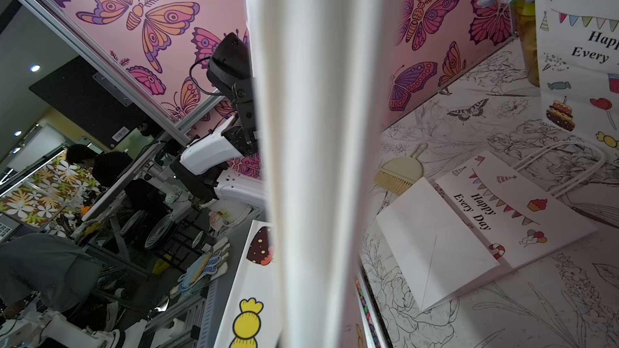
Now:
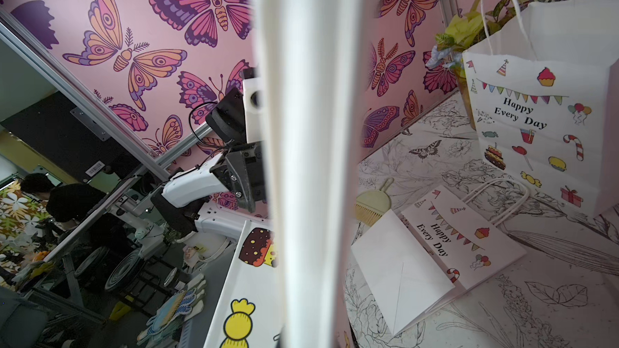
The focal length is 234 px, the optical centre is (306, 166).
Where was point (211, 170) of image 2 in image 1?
[223, 132]
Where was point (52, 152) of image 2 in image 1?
[79, 117]
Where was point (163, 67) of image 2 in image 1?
[175, 23]
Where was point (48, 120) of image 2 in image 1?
[73, 85]
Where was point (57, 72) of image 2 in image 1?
[73, 33]
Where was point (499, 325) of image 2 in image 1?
[554, 311]
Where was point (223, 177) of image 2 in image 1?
[234, 140]
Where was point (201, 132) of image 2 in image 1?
[218, 95]
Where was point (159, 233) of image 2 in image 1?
[186, 199]
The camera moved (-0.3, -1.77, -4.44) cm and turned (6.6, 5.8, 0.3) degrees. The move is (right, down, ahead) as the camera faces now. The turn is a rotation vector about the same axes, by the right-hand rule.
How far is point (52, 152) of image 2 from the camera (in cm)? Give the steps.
In image 1: (79, 117)
Lens distortion: small
Corrected for the turn = (79, 117) rotated by (-6.6, -5.8, -0.3) degrees = (33, 142)
Parallax in x = 33 - 52 = -19 px
Pixels from centre = 33 - 306 = -273 px
Depth = (focal length × move right - pixels from centre × move ahead) / parallax = (234 × (-0.3) - (-273) × (-4.44)) / (-19) = (-70.2 - 1212.12) / (-19) = -1282.32 / (-19) = 67.5 cm
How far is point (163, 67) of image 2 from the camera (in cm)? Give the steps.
In image 1: (175, 23)
Lens distortion: small, but non-square pixels can throw off triangulation
Estimated depth ≈ 64.8 cm
